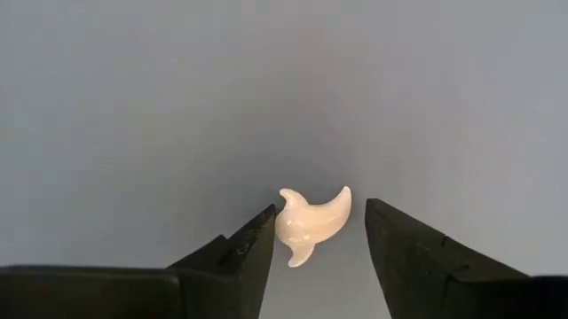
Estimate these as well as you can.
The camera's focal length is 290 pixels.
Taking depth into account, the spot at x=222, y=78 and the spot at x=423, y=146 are 8.9 centimetres apart.
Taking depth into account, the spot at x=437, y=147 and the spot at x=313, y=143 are 5.6 centimetres apart.
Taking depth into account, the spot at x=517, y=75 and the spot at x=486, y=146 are 3.5 centimetres apart.
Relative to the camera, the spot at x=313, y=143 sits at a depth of 11.5 centimetres.
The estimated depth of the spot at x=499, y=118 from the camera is 13.0 centimetres.
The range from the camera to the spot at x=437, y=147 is 12.5 centimetres.
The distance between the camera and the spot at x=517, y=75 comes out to 13.0 centimetres.
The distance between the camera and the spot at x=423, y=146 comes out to 12.4 centimetres.
